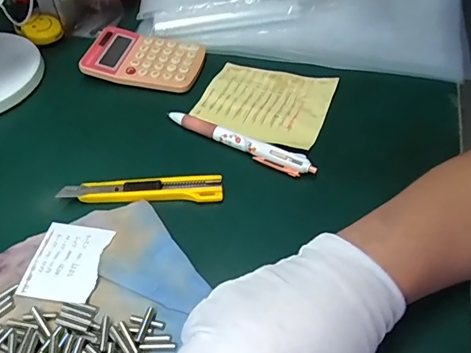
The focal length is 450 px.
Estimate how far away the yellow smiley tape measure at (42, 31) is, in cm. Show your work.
Edge pixels: (15, 29), (63, 29)
Actual size across the view: about 5.4 cm
Apparent size = 63 - 15 = 48 px
Depth = focal length * actual size / apparent size = 450 * 5.4 / 48 = 50.6 cm
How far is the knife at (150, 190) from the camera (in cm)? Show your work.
Edge pixels: (58, 191), (224, 191)
Actual size across the view: about 13.1 cm
Apparent size = 224 - 58 = 166 px
Depth = focal length * actual size / apparent size = 450 * 13.1 / 166 = 35.5 cm
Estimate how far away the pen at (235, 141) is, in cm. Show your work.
Edge pixels: (170, 119), (317, 170)
Actual size across the view: about 13.3 cm
Apparent size = sqrt((317 - 170)^2 + (170 - 119)^2) = 156 px
Depth = focal length * actual size / apparent size = 450 * 13.3 / 156 = 38.4 cm
